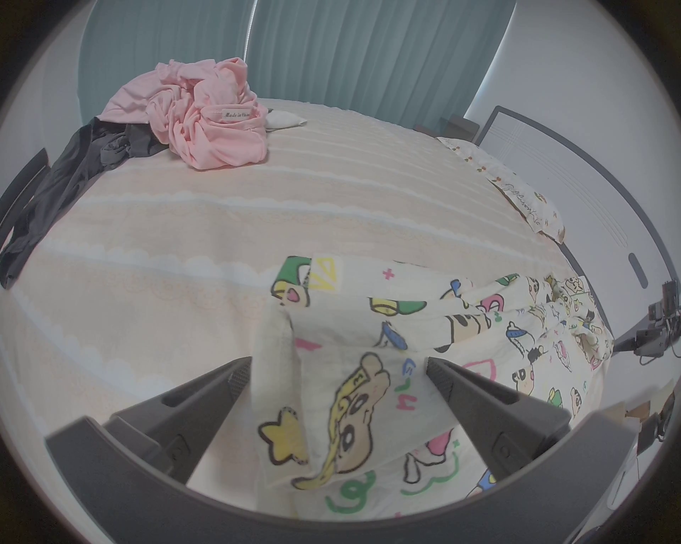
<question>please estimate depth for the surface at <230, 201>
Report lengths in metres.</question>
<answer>About 0.145 m.</answer>
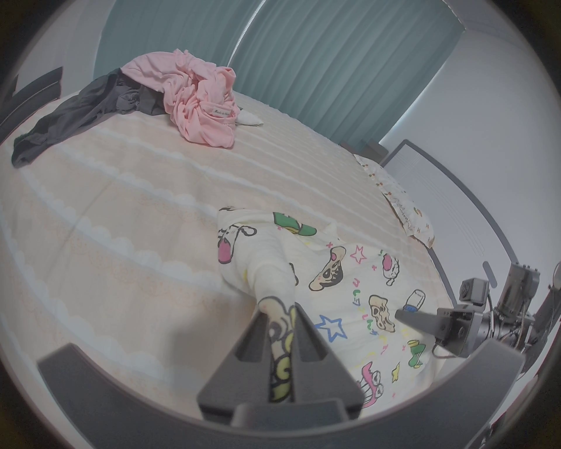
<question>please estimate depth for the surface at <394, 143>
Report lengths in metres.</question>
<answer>About 1.173 m.</answer>
